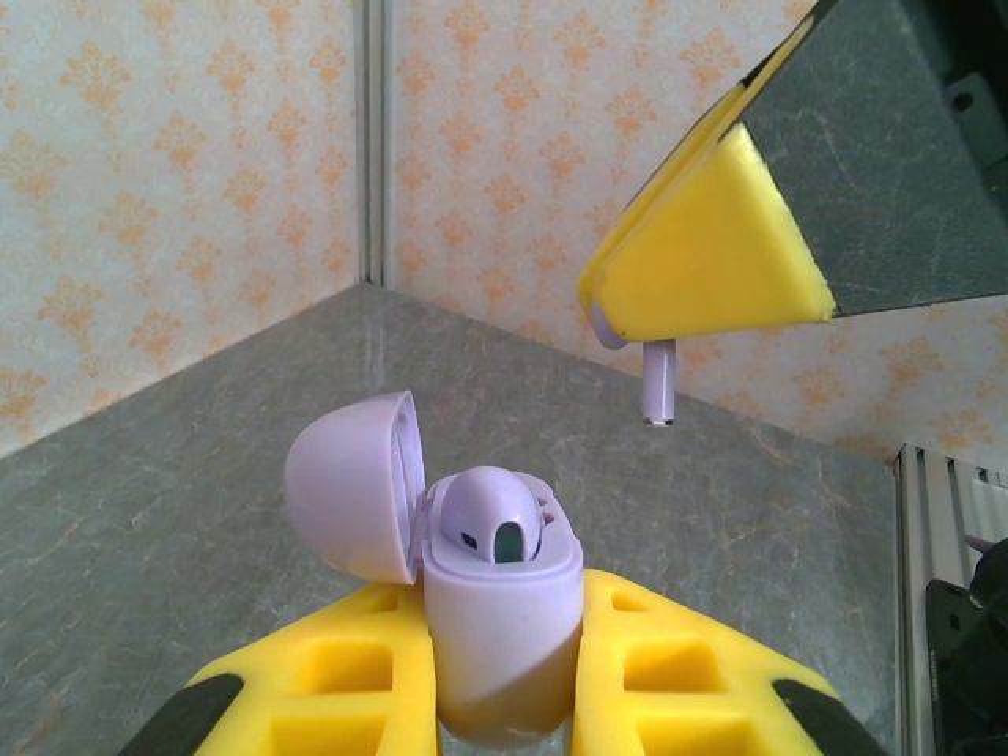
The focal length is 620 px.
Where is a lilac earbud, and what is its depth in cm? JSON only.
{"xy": [492, 518], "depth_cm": 7.2}
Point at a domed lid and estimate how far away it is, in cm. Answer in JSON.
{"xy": [355, 484], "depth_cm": 7.0}
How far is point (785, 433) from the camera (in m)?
0.68
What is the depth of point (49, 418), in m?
0.58
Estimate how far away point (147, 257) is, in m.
0.62
